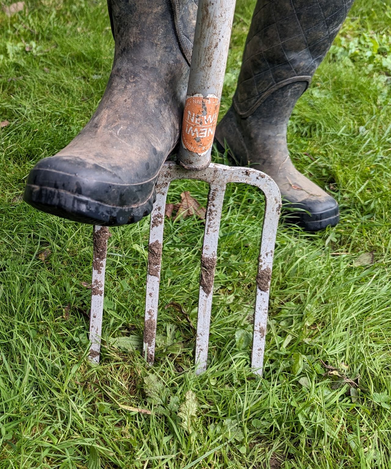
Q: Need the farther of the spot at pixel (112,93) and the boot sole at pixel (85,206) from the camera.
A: The spot at pixel (112,93).
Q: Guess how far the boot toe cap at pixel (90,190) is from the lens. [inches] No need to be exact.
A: Approximately 24 in.
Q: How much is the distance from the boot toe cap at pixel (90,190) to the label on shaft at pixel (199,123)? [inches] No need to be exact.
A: Approximately 6 in.
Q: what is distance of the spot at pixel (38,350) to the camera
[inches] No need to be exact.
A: Approximately 29 in.
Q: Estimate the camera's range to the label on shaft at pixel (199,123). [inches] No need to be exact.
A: Approximately 27 in.
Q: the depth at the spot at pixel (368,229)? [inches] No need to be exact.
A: Approximately 39 in.
